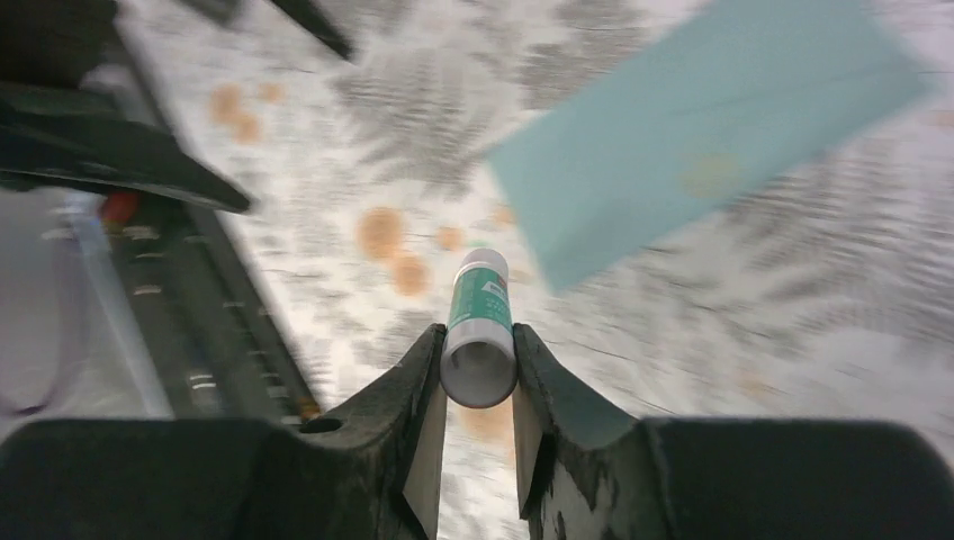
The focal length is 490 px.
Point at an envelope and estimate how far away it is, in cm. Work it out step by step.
Location: (776, 73)
Endpoints: (663, 40), (745, 193)
Apparent size = √((745 - 663)² + (193 - 40)²) = 174 px
Real size ≈ 10.4 cm
Depth = focal length · real size / apparent size = 490 · 10.4 / 174 = 29.3 cm
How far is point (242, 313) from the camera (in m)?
0.39
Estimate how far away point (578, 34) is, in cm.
31.0
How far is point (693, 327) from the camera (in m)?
0.27
